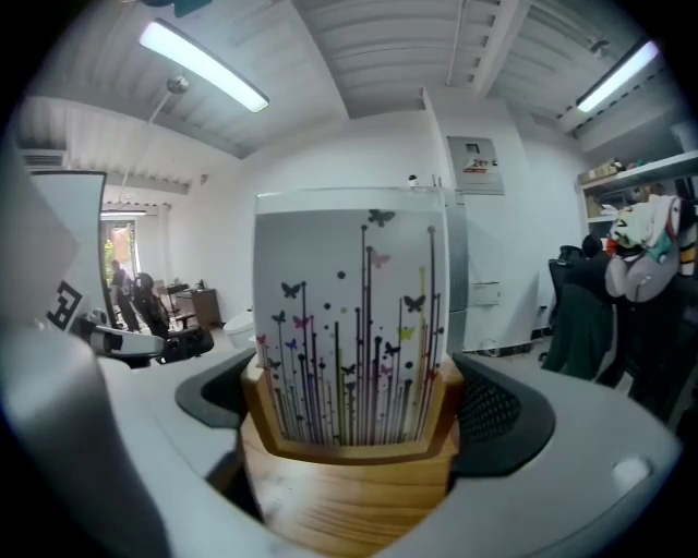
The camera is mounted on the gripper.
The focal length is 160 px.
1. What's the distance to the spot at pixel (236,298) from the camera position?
Looks like 224 centimetres.
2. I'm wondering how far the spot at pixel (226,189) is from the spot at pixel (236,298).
Roughly 171 centimetres in a straight line.
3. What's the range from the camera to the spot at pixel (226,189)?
202 centimetres.
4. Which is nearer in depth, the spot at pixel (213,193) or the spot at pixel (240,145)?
The spot at pixel (240,145), it seems.
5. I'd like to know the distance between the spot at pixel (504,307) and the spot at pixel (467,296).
The distance is about 67 centimetres.
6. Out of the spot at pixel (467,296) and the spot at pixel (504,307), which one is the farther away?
The spot at pixel (504,307) is the more distant one.
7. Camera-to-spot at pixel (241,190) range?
About 194 centimetres.
